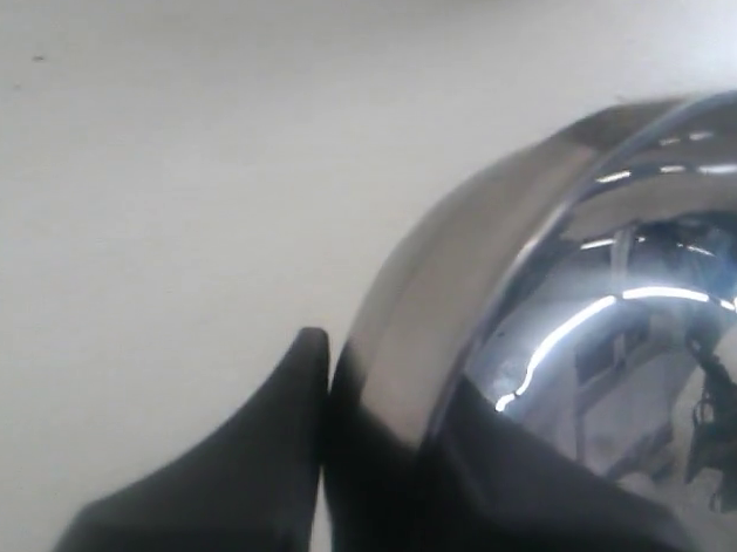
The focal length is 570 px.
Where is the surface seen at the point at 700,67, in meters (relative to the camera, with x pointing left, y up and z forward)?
(-0.152, 0.096, 0.264)

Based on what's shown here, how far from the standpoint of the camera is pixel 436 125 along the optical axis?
22.4 centimetres

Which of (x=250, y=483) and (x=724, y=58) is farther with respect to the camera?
(x=724, y=58)

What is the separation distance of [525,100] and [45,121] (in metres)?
0.18

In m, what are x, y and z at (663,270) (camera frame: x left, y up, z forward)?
(-0.077, 0.002, 0.151)

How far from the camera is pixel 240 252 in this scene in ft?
0.65

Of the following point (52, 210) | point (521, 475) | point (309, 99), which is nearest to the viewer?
point (521, 475)

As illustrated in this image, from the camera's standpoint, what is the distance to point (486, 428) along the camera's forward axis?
0.08 meters

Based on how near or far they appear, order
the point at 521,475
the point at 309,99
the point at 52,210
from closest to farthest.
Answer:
the point at 521,475
the point at 52,210
the point at 309,99

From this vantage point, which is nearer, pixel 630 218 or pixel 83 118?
pixel 630 218

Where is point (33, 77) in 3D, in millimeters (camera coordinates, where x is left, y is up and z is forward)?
(107, 63, 183)

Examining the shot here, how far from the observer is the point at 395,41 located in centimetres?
22.1

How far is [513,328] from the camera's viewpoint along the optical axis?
140 mm

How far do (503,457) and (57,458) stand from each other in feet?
0.52

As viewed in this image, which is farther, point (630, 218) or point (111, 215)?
point (111, 215)

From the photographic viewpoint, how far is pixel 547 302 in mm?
143

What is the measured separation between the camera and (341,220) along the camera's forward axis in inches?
8.29

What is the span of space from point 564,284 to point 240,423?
93 mm

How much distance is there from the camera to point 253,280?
0.657 feet

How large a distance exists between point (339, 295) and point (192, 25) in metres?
0.11

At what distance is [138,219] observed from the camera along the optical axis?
190mm

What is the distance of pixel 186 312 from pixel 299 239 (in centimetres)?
4.5

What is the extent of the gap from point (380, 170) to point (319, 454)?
0.515ft
